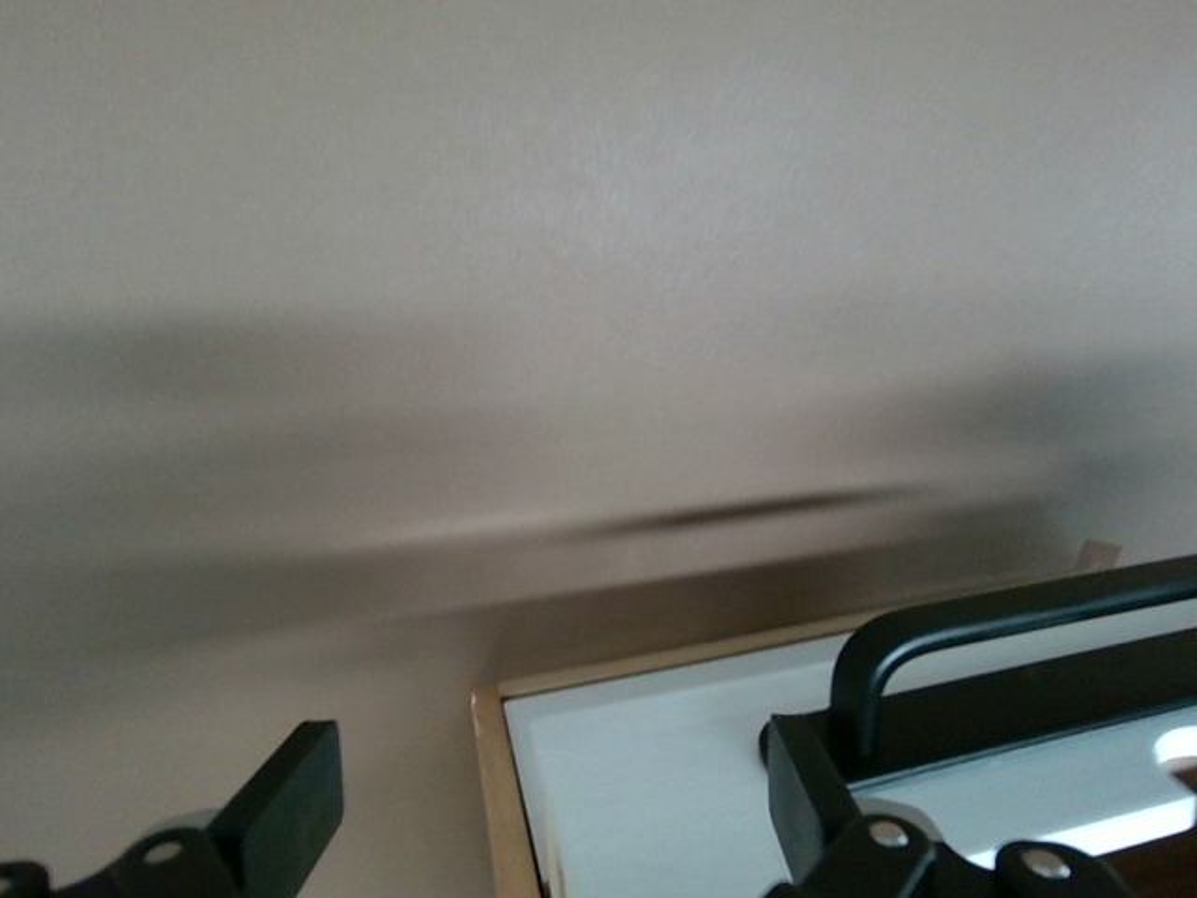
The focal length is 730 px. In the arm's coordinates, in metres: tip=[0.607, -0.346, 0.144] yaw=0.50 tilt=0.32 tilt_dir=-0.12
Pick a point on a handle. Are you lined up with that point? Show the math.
Handle: at (1009, 627)
Spot straight below the gripper: (486, 515)
Gap right in the image ≈ 0.116 m
Gap up in the image ≈ 0.011 m (measured parallel to the ground, though from here the point appears below the landing spot)
Image right, in the arm's axes = (cos(yaw), sin(yaw)) = (cos(0.50), sin(0.50)) = (0.878, 0.479)
Image up, in the arm's axes = (-sin(yaw), cos(yaw)) = (-0.479, 0.878)
Move = gap right * image right + gap up * image up = 0.116 * (0.878, 0.479) + 0.011 * (-0.479, 0.878) = (0.097, 0.065) m
Goal = tip + move = (0.607, -0.346) + (0.097, 0.065) = (0.704, -0.281) m
Distance to move = sqrt(0.097^2 + 0.065^2) = 0.117 m
Lined up (within 0.02 m)? 0.117 >= 0.02, so no
